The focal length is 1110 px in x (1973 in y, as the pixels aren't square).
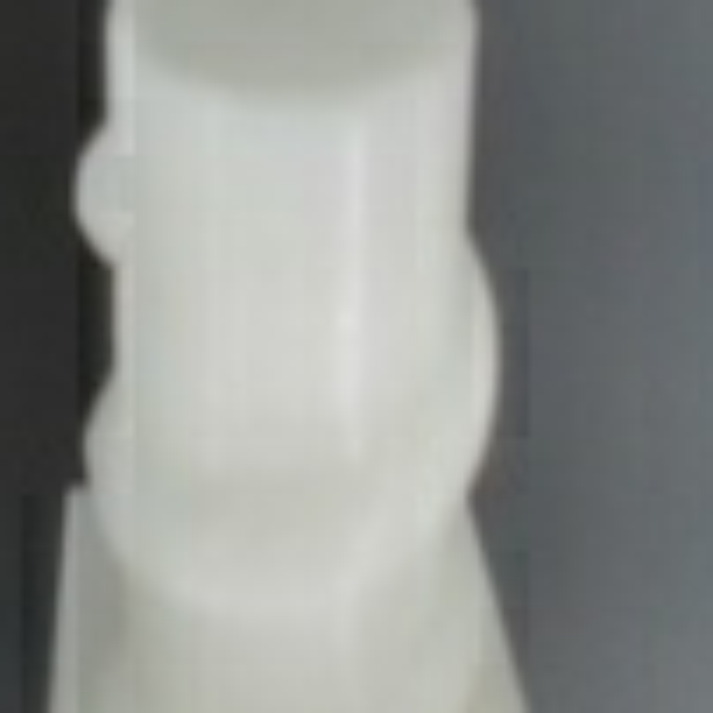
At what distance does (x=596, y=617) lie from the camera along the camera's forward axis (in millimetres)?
149

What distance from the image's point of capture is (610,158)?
0.438 feet

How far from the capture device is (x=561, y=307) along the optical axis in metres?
0.14

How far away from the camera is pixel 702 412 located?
144mm

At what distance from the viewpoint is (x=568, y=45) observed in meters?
0.13

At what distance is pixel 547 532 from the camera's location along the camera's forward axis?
0.476 ft

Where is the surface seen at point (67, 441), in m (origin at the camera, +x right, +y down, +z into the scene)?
(-0.035, 0.006, 0.131)

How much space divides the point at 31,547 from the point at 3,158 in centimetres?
2.9

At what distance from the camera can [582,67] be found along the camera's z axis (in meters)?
0.13

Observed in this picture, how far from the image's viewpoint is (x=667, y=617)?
0.493ft

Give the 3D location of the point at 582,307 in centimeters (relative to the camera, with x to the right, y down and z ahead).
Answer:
(2.7, -0.3, 13.8)

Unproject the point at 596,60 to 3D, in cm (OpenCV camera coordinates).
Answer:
(2.7, -1.9, 13.0)

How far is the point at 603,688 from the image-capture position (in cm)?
15.1
